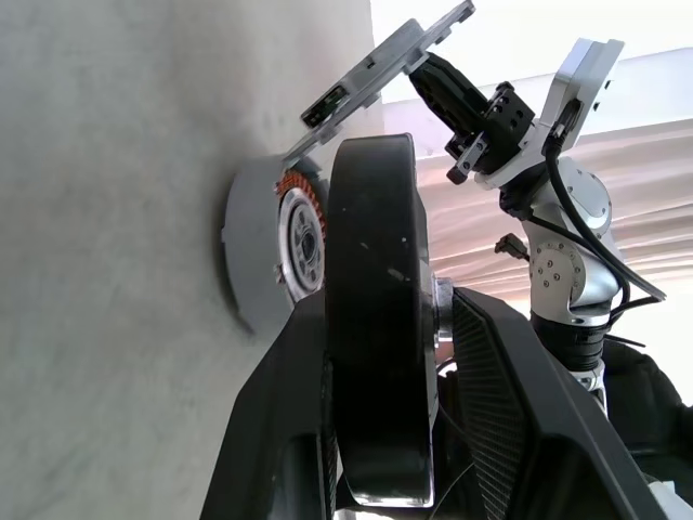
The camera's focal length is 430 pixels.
> how far away is the housing at pixel (272, 249) from the camera in this shot
In centimeters, please.
18.0 cm
> which of the point at (589, 269) and the point at (472, 336) does the camera see from farther away
The point at (589, 269)
> Estimate the camera's range to the point at (501, 475). In centimeters, please.
6.5 cm
> Q: distance between the housing at pixel (272, 249) and the point at (472, 336) (centimeters)?
11.5 cm
> Depth comparison between the point at (37, 287) and the point at (559, 319): which is farther?
The point at (559, 319)
> What's the 3D distance the point at (559, 319) to the point at (501, 475) (centimeters)?
29.1 cm
> Depth-wise, the point at (423, 323) or the point at (239, 320): which comes first?
The point at (423, 323)
> Could you tell me how far apart the point at (239, 320) and the point at (423, 323) really are (centimeters)?
14.8 cm
